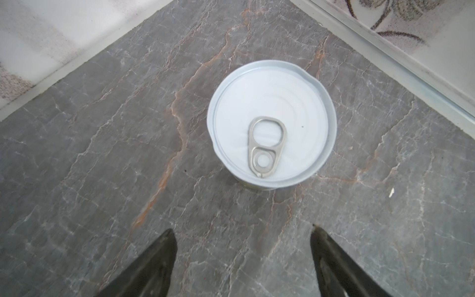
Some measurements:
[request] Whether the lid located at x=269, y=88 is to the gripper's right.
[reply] yes
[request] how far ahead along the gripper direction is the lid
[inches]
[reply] 2.0 in
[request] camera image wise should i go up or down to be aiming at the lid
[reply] up
